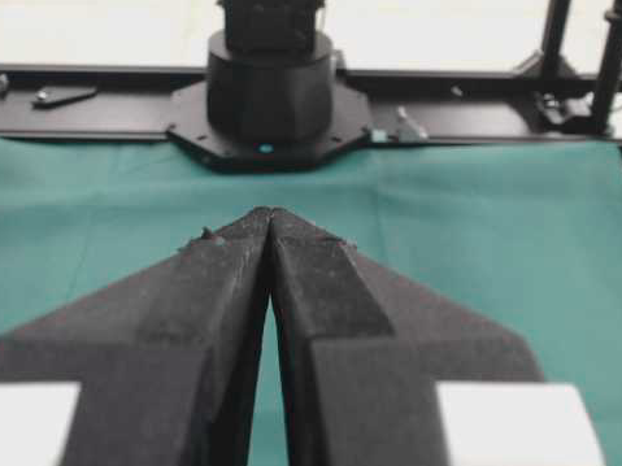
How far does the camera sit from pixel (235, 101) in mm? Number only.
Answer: 697
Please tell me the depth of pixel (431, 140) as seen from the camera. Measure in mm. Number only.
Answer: 754
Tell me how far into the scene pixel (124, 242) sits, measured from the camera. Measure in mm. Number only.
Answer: 607
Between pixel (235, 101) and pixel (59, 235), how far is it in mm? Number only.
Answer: 190
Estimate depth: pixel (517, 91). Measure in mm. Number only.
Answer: 866
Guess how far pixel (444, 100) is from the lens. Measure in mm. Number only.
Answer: 844
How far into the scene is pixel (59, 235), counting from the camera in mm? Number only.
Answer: 609
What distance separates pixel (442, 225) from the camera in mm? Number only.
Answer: 648
